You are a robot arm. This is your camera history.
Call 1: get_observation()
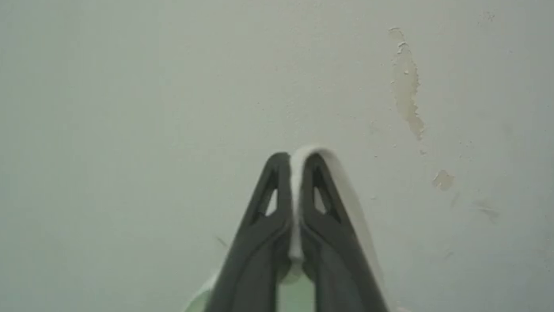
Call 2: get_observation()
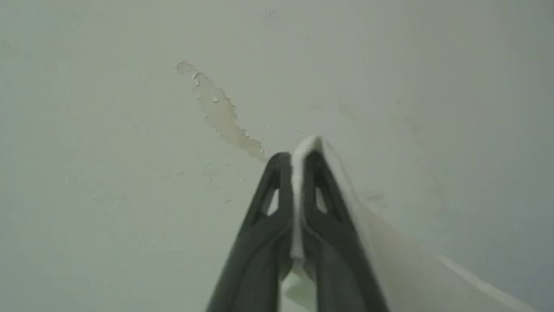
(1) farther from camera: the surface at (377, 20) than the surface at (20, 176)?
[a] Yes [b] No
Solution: [a] Yes
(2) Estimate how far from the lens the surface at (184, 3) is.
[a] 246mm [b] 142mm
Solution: [a] 246mm
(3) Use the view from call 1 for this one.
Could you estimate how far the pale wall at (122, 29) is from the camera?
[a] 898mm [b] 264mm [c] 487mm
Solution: [b] 264mm
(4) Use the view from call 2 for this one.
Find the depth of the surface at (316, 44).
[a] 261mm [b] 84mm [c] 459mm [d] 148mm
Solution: [a] 261mm
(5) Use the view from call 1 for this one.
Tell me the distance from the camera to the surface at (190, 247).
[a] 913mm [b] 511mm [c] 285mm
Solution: [c] 285mm
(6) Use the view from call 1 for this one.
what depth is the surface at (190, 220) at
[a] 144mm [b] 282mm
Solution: [b] 282mm
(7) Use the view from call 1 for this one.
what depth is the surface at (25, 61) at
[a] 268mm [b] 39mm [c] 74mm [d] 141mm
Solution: [a] 268mm
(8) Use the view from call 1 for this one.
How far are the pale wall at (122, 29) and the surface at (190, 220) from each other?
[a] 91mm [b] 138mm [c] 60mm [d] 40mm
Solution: [b] 138mm
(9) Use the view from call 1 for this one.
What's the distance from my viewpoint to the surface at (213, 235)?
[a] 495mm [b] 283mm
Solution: [b] 283mm
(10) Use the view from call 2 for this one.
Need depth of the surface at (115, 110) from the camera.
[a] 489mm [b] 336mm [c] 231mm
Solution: [c] 231mm
